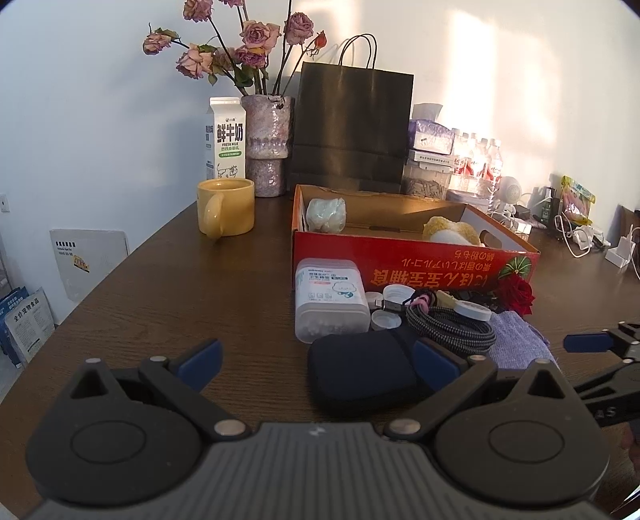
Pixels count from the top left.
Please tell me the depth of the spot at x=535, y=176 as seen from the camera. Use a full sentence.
The distance between the lens and the spot at x=535, y=176 is 727 mm.

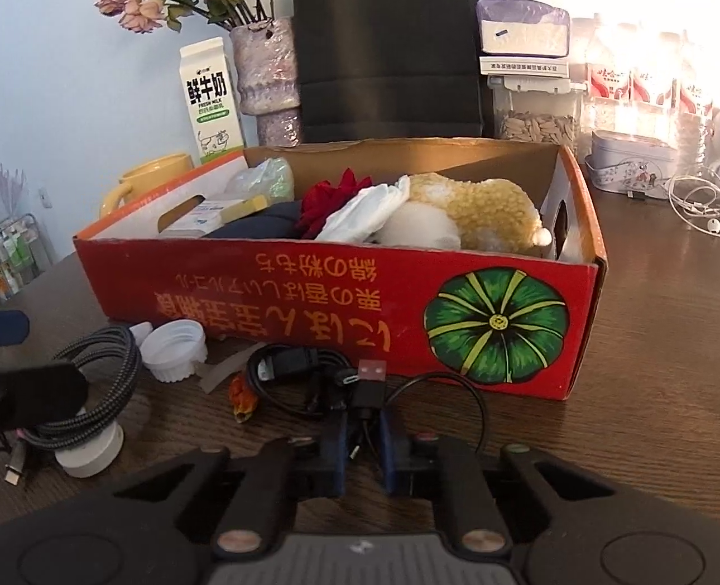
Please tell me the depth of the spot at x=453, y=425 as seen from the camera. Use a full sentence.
The distance between the lens and the spot at x=453, y=425 is 166 mm.

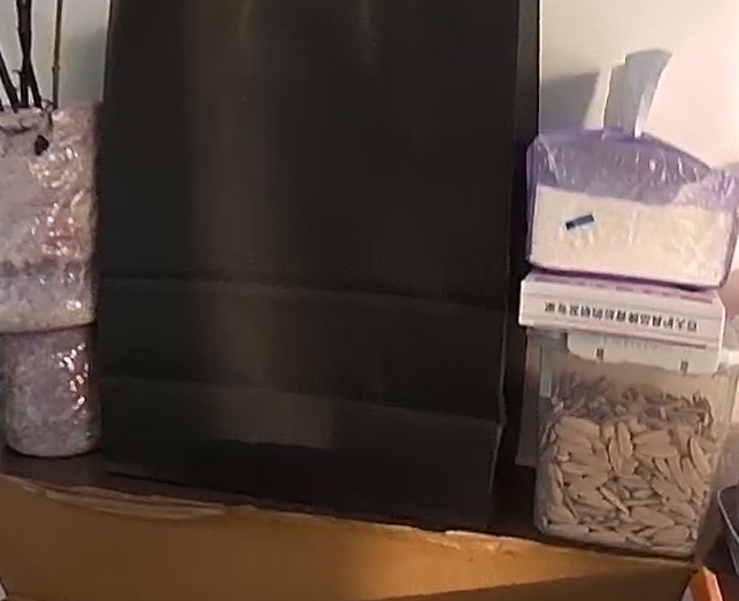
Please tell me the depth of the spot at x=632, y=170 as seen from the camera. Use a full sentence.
The distance between the lens and the spot at x=632, y=170 is 393 mm.

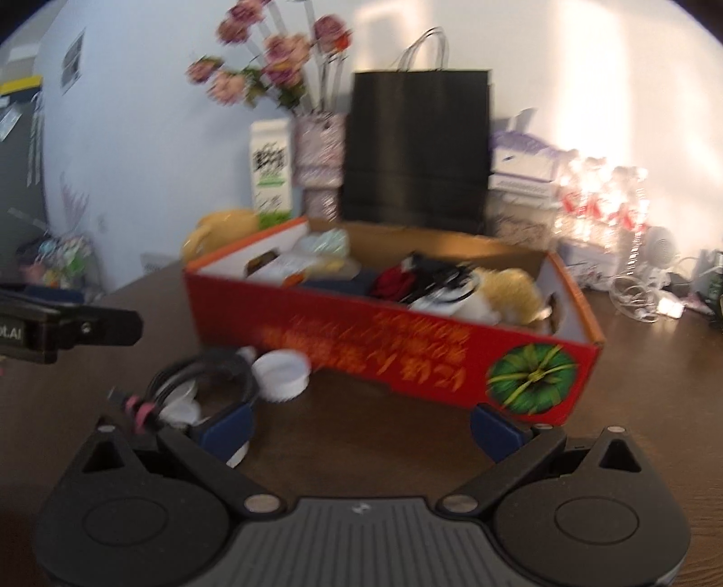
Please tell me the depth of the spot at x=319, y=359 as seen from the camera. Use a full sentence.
The distance between the lens and the spot at x=319, y=359 is 245 mm.

